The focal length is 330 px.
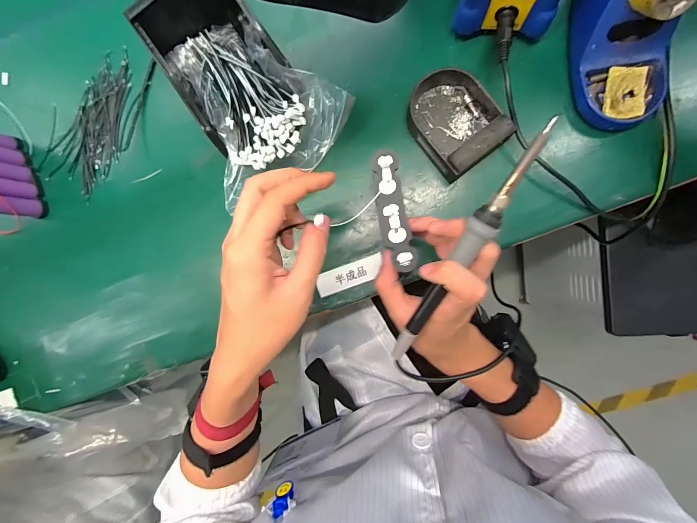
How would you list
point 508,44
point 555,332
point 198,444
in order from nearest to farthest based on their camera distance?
1. point 198,444
2. point 508,44
3. point 555,332

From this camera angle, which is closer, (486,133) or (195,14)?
(486,133)

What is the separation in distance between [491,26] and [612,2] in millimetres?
98

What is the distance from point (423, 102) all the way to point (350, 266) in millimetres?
196

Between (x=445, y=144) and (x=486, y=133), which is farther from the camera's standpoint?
(x=445, y=144)

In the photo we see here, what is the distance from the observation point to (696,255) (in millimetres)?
594

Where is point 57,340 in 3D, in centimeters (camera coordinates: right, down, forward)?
(-37.7, 10.2, 42.5)

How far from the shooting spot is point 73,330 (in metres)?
0.420

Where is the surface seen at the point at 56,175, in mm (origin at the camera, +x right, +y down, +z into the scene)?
(-370, -109, 416)

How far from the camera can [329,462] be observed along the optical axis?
36.8cm

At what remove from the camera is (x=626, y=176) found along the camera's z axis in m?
0.343

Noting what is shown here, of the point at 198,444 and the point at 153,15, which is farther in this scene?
the point at 153,15

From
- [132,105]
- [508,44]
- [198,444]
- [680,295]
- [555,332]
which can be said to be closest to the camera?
[198,444]

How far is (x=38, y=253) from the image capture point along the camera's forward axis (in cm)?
42.6

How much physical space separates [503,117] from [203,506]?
472 mm

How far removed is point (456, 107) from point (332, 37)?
0.539 ft

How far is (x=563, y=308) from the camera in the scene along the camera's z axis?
1.453 metres

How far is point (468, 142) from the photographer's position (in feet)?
1.075

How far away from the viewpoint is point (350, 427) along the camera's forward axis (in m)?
0.423

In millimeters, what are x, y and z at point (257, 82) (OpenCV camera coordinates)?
(-96, -189, 347)

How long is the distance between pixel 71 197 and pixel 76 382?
0.778ft

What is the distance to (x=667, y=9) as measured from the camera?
0.884 ft

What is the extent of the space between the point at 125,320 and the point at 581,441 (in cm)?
53.6
